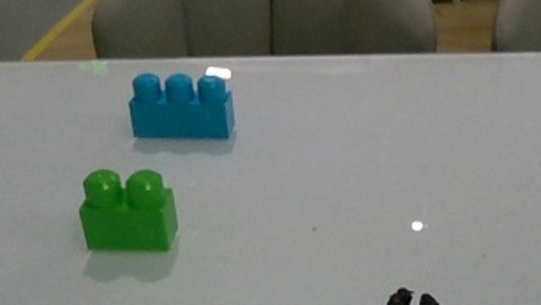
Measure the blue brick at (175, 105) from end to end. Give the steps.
True size ≈ 10.1 cm
Endpoints: (129, 104), (233, 108)
Apparent size = √((233 - 129)² + (108 - 104)²) = 104 px
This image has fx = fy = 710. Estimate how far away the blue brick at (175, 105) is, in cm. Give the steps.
Depth = focal length · true size / apparent size = 710 · 10.1 / 104 = 69.0 cm
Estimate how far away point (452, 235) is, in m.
0.554
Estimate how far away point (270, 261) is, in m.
0.527
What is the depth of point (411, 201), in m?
0.595
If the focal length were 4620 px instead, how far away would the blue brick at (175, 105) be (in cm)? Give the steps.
Depth = focal length · true size / apparent size = 4620 · 10.1 / 104 = 448.7 cm
